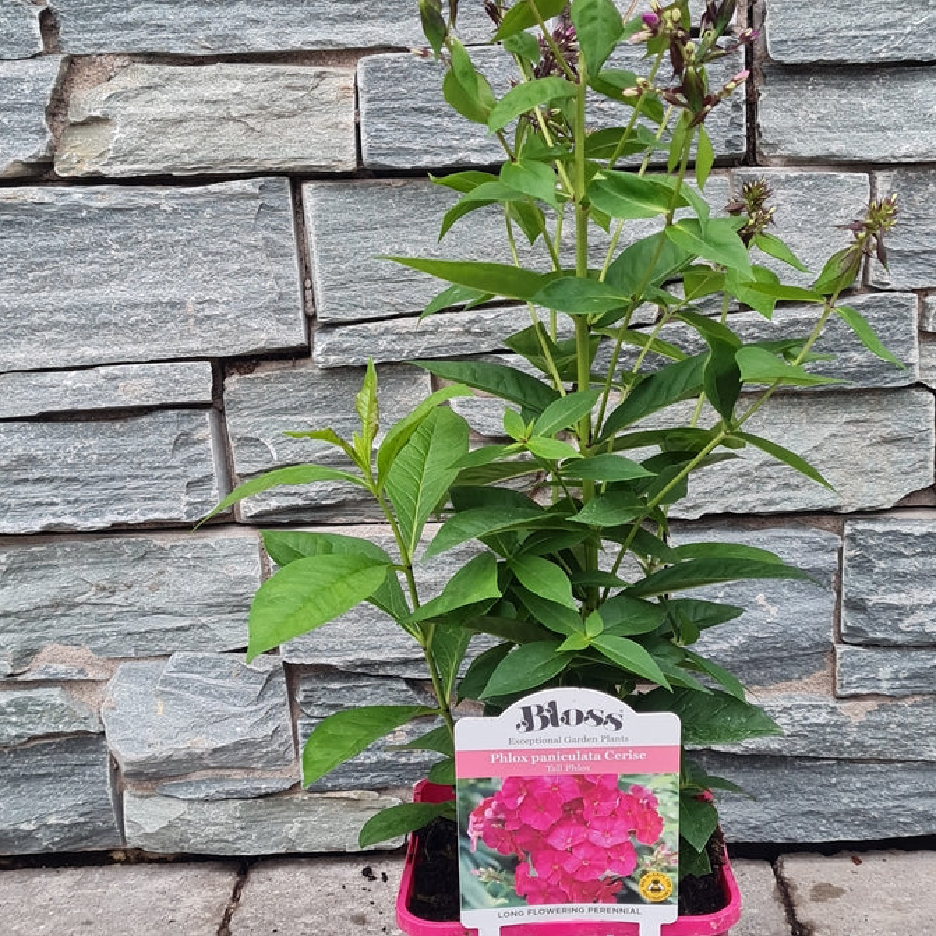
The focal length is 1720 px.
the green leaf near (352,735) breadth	24 millimeters
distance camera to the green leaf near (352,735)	889 millimeters
